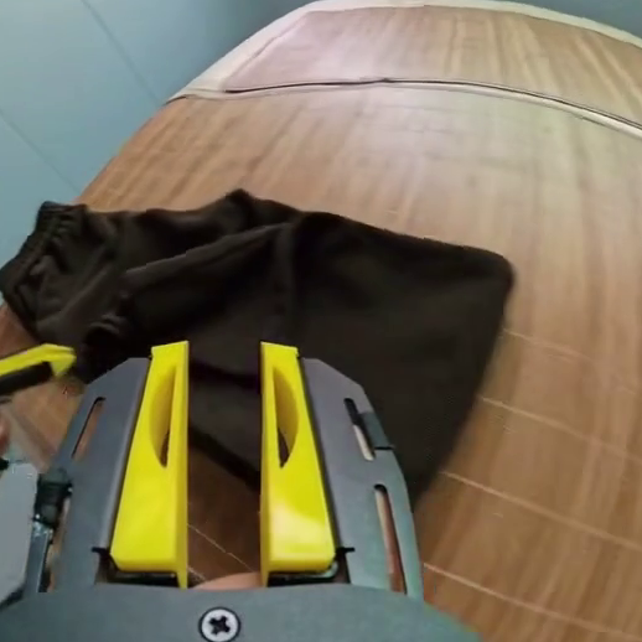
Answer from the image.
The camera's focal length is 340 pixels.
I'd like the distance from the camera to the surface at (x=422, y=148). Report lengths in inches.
20.8 inches.
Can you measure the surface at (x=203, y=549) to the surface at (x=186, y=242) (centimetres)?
39.9 centimetres.
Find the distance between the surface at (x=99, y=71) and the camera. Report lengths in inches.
43.8 inches.
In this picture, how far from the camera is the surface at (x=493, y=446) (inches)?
11.7 inches.
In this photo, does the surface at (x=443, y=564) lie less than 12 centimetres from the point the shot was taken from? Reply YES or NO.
NO.
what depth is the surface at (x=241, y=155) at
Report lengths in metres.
0.636 metres.
